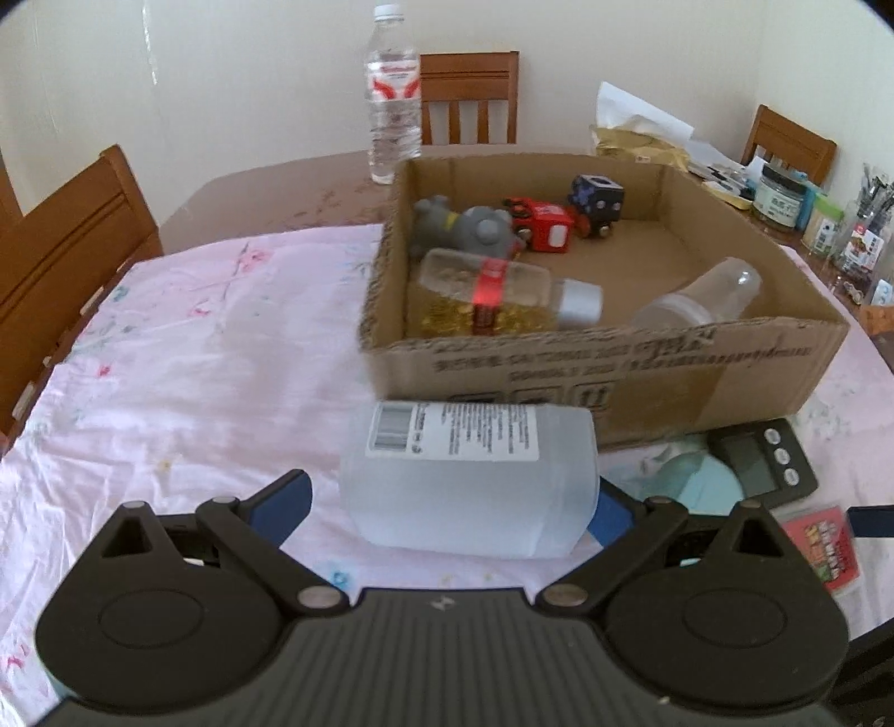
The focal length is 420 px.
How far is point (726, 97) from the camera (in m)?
0.947
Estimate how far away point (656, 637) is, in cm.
4.5
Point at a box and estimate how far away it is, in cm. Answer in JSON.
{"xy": [647, 385], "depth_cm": 15.8}
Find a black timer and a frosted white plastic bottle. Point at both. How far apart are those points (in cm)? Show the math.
Black timer: pixel (768, 460), depth ≈ 17.2 cm
Frosted white plastic bottle: pixel (498, 480), depth ≈ 11.7 cm
Difference in the image plane ≈ 16.3 cm
Depth difference = 17.2 − 11.7 = 5.5 cm
Straight-line distance = √(difference in the image plane² + depth difference²) = √(16.3² + 5.5²) = 17.2 cm
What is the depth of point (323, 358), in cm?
24.5
